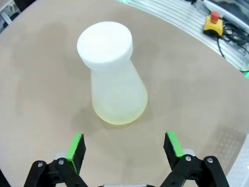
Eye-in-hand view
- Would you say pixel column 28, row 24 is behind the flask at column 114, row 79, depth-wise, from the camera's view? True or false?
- True
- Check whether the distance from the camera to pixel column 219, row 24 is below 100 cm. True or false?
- True
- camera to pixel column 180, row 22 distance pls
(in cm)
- It's roughly 53.9 cm from the lens.
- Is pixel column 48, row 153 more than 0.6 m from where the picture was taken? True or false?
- False
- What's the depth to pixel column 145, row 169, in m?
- It's roughly 0.232 m from the lens.
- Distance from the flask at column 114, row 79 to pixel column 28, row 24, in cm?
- Estimated: 50.4 cm.
